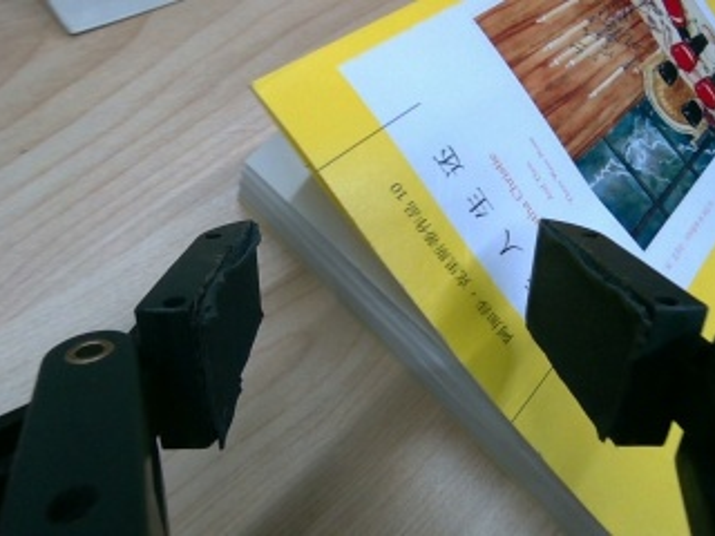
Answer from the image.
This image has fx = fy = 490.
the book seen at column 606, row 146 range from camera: 0.139 m
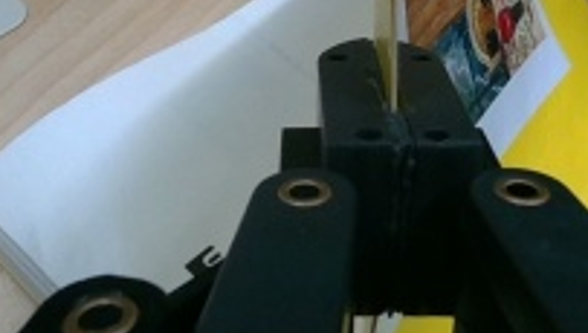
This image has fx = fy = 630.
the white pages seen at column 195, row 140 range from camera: 0.222 m
